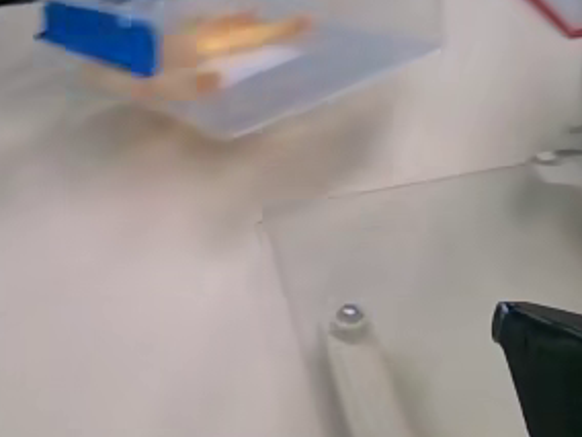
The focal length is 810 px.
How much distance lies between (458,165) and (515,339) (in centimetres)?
32.8

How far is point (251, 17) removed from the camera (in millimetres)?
384

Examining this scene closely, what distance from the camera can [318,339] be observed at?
330 millimetres

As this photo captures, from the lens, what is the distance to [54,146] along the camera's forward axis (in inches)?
18.48

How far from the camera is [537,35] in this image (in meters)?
0.526

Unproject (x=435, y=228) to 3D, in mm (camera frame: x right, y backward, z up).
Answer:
(64, -381, -5)

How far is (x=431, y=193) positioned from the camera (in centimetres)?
40.4

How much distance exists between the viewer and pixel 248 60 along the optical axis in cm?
38.9

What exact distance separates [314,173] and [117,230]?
0.347ft

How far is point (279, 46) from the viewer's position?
39.9 centimetres

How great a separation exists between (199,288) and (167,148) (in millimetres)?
121

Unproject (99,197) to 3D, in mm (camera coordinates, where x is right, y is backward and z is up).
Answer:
(-103, -426, 11)

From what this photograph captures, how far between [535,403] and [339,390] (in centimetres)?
20.9

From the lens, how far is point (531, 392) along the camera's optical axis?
9.7cm

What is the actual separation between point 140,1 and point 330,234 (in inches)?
5.48

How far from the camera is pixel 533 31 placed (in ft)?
1.738

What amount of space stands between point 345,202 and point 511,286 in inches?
3.73

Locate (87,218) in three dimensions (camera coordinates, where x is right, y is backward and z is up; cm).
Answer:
(-10.6, -41.2, 0.0)
